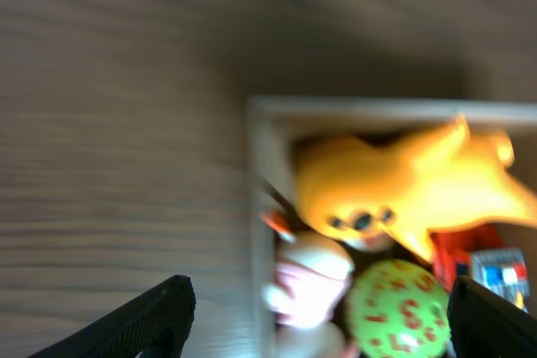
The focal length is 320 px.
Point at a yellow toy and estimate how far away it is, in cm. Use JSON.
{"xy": [407, 189], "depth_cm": 18.4}
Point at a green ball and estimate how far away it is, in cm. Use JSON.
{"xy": [398, 297], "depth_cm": 19.4}
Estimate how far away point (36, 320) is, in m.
0.207
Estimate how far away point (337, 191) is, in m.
0.181
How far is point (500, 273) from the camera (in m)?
0.200
